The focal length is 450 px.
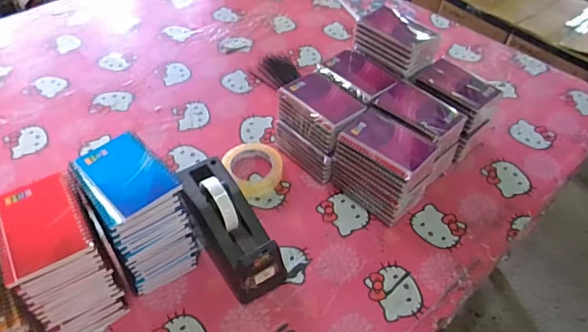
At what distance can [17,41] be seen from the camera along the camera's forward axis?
3.508 ft

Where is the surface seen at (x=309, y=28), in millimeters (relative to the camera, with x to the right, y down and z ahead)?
(39, -347, 1133)

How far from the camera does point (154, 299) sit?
2.077 ft

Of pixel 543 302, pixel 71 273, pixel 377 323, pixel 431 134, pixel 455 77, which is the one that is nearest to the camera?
pixel 71 273

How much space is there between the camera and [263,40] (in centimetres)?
107.5

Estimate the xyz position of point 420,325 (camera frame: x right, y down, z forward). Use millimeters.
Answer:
(174, 220, 618)

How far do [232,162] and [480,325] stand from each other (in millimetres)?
1094

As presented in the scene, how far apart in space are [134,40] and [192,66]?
0.18m

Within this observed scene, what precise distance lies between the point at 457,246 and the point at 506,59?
0.55 metres

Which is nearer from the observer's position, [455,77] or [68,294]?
[68,294]

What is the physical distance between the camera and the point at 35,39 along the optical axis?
1.07 metres

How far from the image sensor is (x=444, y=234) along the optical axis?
71.7cm

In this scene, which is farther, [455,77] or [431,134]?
[455,77]

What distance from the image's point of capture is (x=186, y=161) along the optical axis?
2.670 feet

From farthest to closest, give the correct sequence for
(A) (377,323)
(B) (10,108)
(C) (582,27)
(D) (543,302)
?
1. (C) (582,27)
2. (D) (543,302)
3. (B) (10,108)
4. (A) (377,323)

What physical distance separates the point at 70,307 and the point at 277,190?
357mm

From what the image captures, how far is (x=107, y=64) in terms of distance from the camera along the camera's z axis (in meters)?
1.01

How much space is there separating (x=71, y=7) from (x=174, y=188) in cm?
90.8

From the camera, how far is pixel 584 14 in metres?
1.98

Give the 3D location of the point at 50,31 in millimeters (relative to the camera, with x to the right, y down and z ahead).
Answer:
(-598, -331, 1103)

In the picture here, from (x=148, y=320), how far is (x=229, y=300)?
0.365 feet

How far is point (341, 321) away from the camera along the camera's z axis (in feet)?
2.04

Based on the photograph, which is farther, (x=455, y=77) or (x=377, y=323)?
(x=455, y=77)
